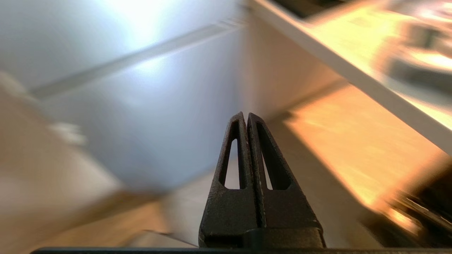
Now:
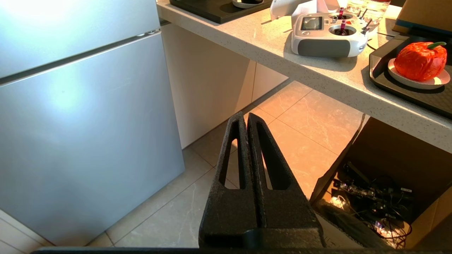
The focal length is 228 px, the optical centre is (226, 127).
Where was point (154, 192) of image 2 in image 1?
[210, 166]
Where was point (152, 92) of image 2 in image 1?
[220, 79]
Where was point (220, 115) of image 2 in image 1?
[284, 100]
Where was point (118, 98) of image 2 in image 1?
[189, 84]
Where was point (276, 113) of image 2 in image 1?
[347, 103]
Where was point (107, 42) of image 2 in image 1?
[185, 32]
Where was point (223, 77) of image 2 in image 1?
[295, 62]
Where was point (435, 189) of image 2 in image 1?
out of view
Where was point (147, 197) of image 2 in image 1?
[203, 169]
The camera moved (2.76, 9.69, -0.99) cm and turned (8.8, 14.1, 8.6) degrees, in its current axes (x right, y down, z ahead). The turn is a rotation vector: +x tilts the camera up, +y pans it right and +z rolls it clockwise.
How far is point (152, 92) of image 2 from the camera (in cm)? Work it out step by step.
In image 1: (220, 79)
Lens distortion: small
Without the rotation = (220, 79) rotated by (-8.8, -14.1, -8.6) degrees = (158, 119)
Shift in y = 119 - 92 = 27 px
Pixels from centre = 119 - 127 = -8 px
Depth = (focal length * move down - pixels from centre * move ahead) / shift = (228 * 9.69 - (-8) * (-0.99)) / 27 = (2209.32 - 7.92) / 27 = 2201.4 / 27 = 81.5 cm
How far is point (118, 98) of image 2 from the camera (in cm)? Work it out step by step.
In image 1: (189, 84)
Lens distortion: small
Without the rotation = (189, 84) rotated by (-8.8, -14.1, -8.6) degrees = (125, 128)
Shift in y = 128 - 98 = 30 px
Pixels from centre = 128 - 127 = 1 px
Depth = (focal length * move down - pixels from centre * move ahead) / shift = (228 * 9.69 - 1 * (-0.99)) / 30 = (2209.32 - (-0.99)) / 30 = 2210.31 / 30 = 73.7 cm
